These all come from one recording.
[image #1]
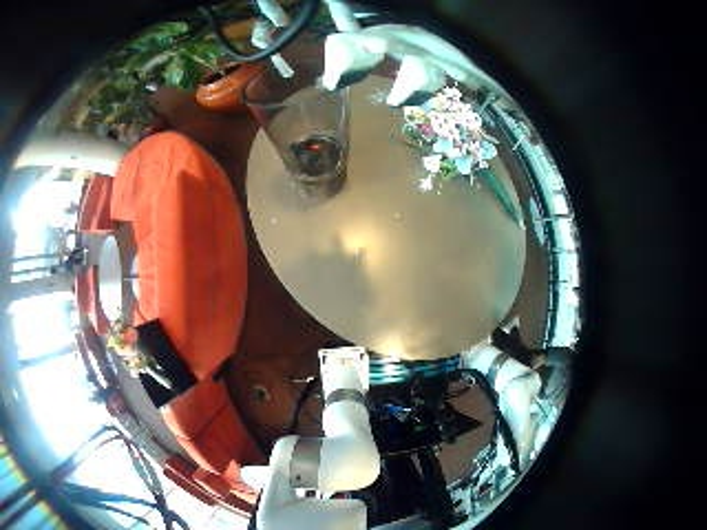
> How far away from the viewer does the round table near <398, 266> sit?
around 30.7 centimetres
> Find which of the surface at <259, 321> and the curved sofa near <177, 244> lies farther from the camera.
the surface at <259, 321>
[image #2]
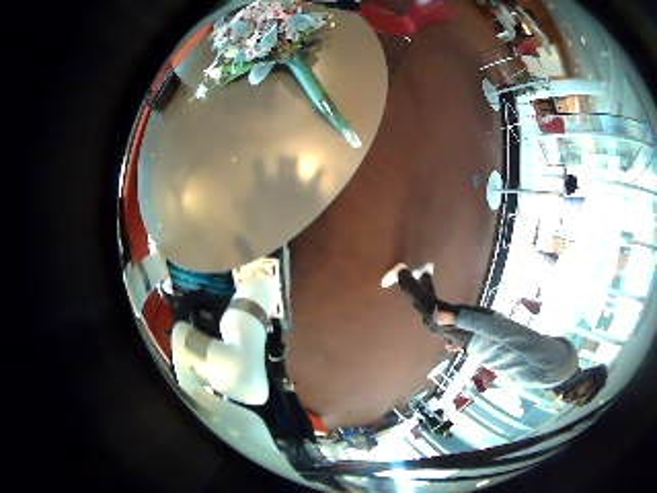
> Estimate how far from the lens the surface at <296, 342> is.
around 93.6 centimetres
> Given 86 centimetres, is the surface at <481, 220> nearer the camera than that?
no
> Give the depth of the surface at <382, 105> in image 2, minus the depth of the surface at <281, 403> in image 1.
-94.2 centimetres
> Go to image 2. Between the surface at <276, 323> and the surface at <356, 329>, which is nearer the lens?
the surface at <276, 323>
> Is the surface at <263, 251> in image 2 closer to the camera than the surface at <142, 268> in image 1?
yes
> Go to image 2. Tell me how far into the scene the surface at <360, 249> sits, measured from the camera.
around 114.8 centimetres
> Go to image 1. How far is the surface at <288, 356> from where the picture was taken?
around 119.1 centimetres
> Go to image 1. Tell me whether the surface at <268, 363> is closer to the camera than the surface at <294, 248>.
no
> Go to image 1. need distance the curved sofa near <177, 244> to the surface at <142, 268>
around 75.1 centimetres
